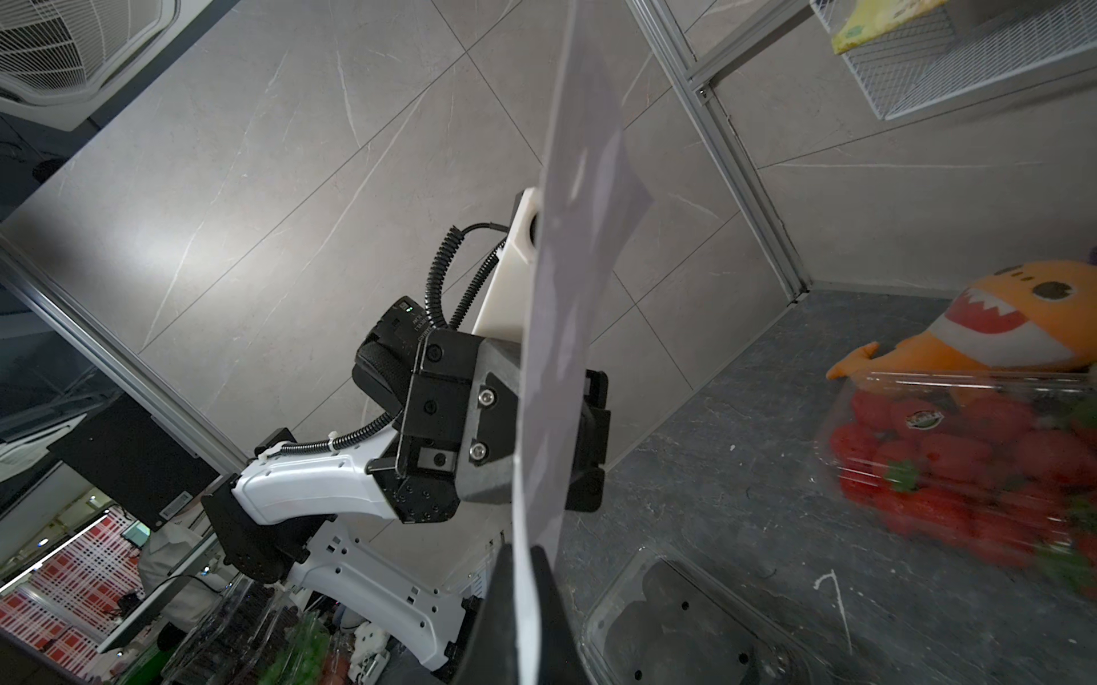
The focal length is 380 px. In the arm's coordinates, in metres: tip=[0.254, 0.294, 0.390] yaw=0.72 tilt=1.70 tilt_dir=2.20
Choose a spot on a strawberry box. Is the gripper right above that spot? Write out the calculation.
Strawberry box: pixel (961, 463)
Spot straight below the gripper: below the picture
Offset right in the picture ≈ 0.223 m
Offset up in the picture ≈ 0.201 m
Picture right, in the arm's axes = (cos(yaw), sin(yaw)) = (cos(0.72), sin(0.72)) = (0.752, 0.659)
Picture up, in the arm's axes = (-sin(yaw), cos(yaw)) = (-0.659, 0.752)
Move = offset right × picture right + offset up × picture up = 0.223 × (0.752, 0.659) + 0.201 × (-0.659, 0.752) = (0.035, 0.298) m
Goal = tip + move = (0.254, 0.294) + (0.035, 0.298) = (0.289, 0.592) m
Distance to move = √(0.035² + 0.298²) = 0.300 m
Lined up (within 0.02 m)? 0.300 ≥ 0.02, so no
